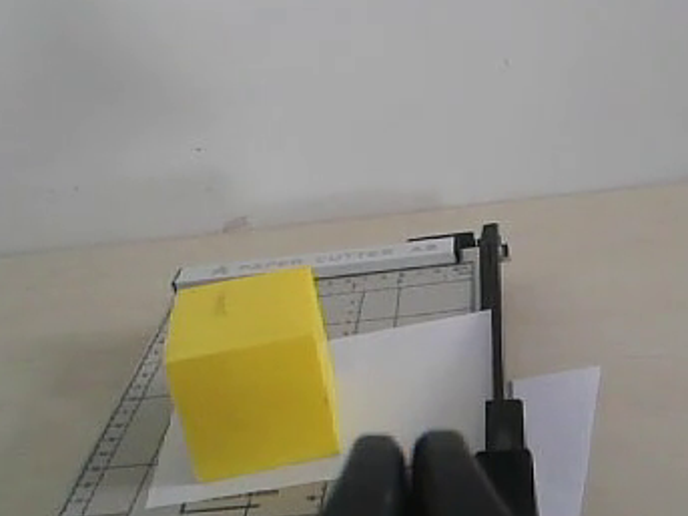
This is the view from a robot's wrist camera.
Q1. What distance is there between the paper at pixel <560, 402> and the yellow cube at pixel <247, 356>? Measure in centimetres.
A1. 16.6 cm.

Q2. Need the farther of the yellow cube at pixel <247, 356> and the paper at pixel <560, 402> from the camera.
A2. The paper.

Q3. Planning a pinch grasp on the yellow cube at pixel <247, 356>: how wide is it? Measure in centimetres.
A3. 6.3 cm.

